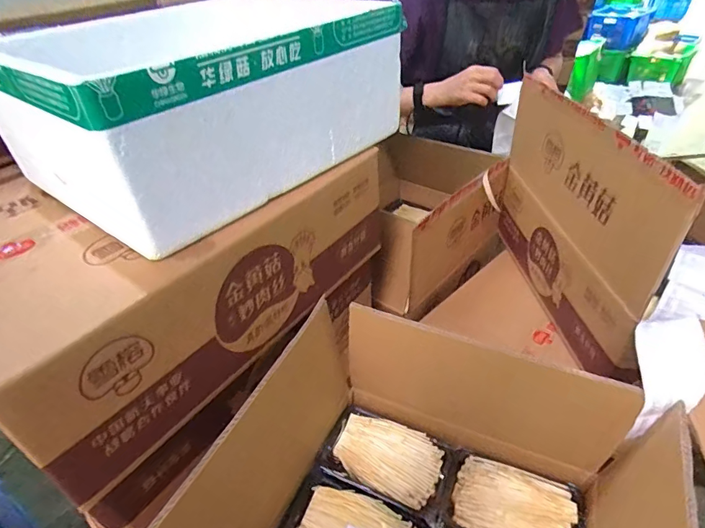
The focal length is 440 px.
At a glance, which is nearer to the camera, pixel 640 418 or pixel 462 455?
pixel 640 418

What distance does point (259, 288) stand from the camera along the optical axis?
19.28 inches

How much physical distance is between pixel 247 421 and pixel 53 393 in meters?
0.189

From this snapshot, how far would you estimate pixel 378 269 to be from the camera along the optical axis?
81.2 cm

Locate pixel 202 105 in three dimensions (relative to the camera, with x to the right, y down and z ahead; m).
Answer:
(-0.131, -0.138, 0.392)

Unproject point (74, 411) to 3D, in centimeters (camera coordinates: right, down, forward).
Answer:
(-22.7, 12.1, 35.4)

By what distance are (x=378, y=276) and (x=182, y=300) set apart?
1.516 feet

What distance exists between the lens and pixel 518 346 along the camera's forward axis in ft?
2.679

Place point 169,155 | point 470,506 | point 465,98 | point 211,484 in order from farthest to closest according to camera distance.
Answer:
point 465,98 → point 470,506 → point 211,484 → point 169,155

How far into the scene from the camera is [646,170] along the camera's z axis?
0.543m

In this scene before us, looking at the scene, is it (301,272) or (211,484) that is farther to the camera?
(301,272)

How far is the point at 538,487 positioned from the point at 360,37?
0.635 meters

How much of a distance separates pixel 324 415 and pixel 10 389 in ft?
1.307

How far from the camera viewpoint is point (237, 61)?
15.98 inches

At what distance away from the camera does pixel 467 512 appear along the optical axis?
58.8 centimetres

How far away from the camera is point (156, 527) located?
370 mm

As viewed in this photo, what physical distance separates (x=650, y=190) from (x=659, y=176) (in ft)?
0.071

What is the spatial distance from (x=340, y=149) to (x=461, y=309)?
46.4cm

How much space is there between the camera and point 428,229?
79.3 centimetres

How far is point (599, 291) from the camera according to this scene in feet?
2.134

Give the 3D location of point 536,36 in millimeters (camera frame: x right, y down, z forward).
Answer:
(450, -554, 1097)

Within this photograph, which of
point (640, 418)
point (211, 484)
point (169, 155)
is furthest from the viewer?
point (640, 418)

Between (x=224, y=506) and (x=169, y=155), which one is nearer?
(x=169, y=155)
